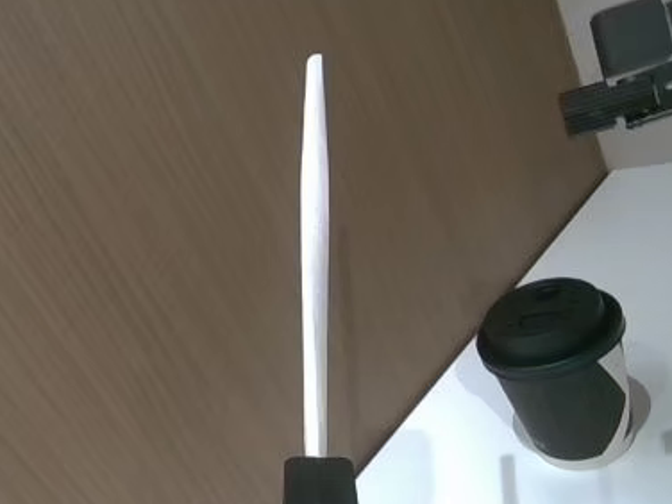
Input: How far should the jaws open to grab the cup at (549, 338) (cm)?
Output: 7.5 centimetres.
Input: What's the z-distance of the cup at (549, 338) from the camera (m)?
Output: 0.409 metres.
